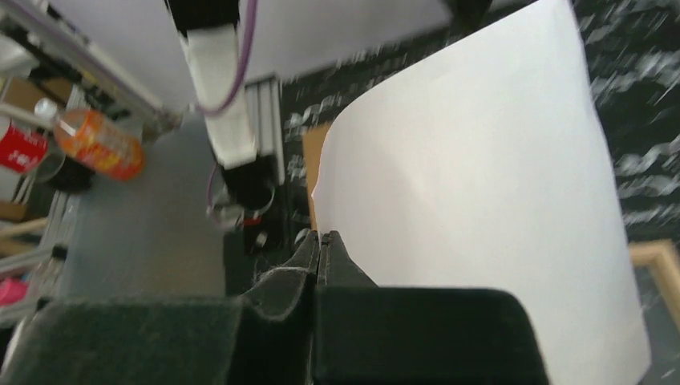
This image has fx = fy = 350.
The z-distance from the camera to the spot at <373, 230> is 0.167 m.
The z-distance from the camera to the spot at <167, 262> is 0.631 m.
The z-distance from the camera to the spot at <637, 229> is 0.437 m.
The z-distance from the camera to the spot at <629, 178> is 0.466 m.
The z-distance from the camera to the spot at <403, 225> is 0.168 m.
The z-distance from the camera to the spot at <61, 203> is 0.794 m.
